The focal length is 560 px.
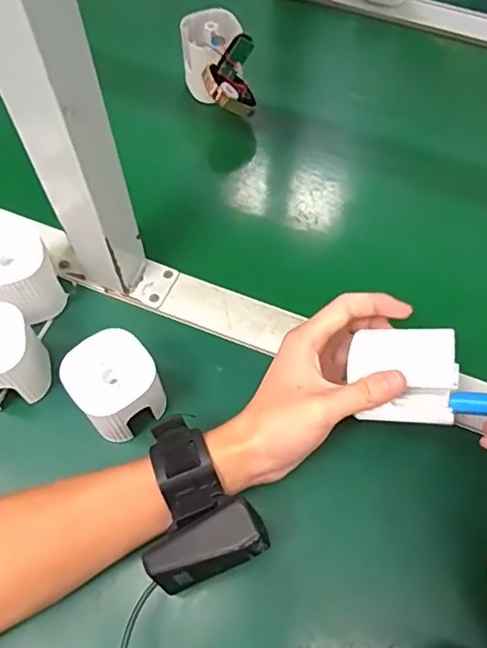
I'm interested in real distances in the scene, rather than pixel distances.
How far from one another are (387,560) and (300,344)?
0.533ft

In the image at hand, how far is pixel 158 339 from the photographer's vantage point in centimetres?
44.8

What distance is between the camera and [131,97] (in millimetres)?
563

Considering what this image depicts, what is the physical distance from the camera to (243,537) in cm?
31.3

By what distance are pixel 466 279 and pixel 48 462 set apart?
1.667 feet

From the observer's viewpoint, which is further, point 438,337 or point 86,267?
point 86,267

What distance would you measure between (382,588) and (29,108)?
37.4 centimetres

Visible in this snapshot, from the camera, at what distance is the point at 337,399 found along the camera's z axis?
326mm

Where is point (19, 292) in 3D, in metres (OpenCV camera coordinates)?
(-0.160, -0.022, 0.403)

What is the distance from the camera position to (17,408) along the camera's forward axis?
1.364ft

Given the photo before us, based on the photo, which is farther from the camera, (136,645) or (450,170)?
(450,170)

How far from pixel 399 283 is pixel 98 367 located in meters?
0.459

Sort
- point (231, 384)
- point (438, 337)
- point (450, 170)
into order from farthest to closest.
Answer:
point (450, 170)
point (231, 384)
point (438, 337)

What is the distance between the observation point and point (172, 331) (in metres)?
0.451

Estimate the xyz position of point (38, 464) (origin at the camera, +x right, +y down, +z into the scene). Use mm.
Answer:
(-153, 105, 419)

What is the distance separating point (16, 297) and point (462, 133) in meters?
0.541

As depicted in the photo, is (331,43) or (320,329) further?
(331,43)

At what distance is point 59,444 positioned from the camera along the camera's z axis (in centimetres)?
42.4

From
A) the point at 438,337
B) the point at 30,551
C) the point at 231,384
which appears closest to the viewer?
the point at 30,551

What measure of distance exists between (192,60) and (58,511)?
0.429 metres

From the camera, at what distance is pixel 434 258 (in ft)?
2.262

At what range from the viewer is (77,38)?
287 mm

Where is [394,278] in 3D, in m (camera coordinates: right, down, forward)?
(0.194, -0.058, 0.714)
